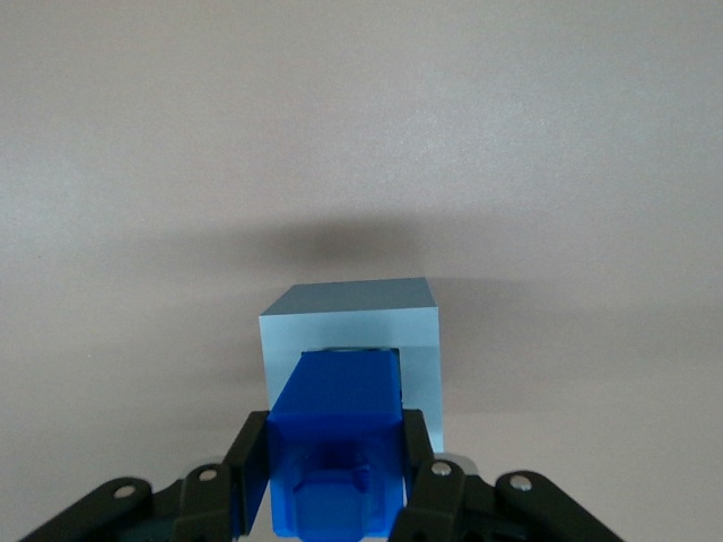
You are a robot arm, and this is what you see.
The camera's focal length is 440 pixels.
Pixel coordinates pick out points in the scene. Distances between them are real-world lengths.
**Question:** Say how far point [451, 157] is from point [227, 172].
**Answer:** Approx. 5.7 inches.

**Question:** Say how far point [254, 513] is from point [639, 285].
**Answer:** Approx. 10.7 inches.

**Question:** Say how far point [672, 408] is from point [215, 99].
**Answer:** Approx. 14.6 inches.

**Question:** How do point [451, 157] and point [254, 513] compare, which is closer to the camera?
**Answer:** Point [254, 513].

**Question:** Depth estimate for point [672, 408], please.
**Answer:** Approx. 11.7 inches.

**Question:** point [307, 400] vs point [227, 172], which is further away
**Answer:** Point [227, 172].

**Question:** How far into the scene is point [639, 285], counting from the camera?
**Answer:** Approx. 11.2 inches.

